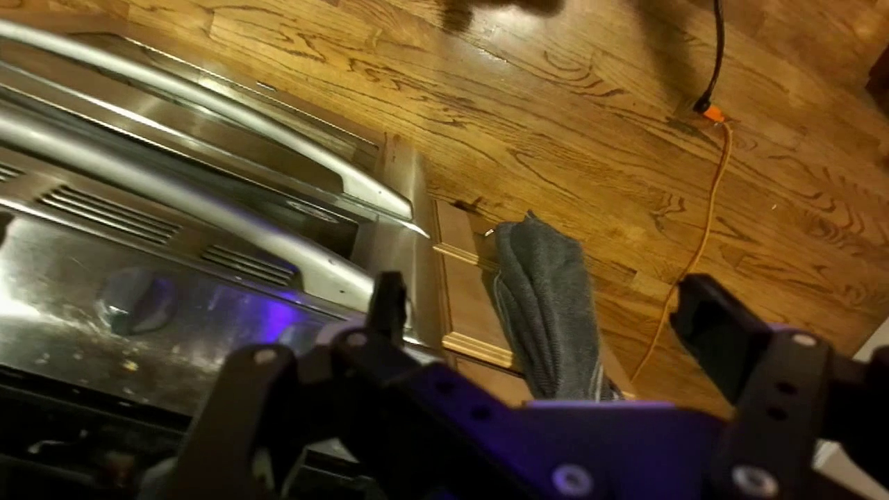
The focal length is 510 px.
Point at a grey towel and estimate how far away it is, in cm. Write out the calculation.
Position in the image: (542, 280)
Opposite edges: (501, 319), (590, 301)
Size in pixels = √((590 - 501)² + (319 - 301)²) = 91 px
Real size ≈ 13.1 cm
Depth = focal length · real size / size in pixels = 510 · 13.1 / 91 = 73.4 cm
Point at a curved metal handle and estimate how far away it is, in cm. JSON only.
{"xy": [362, 186], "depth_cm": 71.7}
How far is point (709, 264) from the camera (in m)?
1.43
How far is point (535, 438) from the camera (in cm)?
7.6
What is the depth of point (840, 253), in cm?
143.9
